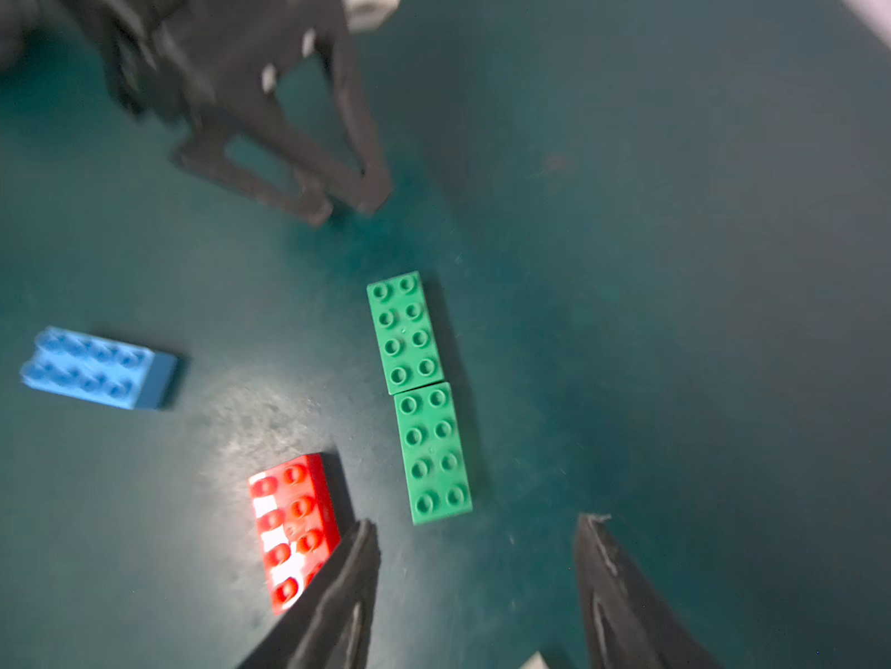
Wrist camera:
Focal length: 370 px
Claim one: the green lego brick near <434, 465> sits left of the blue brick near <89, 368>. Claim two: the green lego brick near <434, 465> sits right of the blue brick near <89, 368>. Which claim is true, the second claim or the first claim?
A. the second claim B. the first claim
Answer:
A
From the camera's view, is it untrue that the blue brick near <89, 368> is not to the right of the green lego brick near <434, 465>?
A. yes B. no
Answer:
B
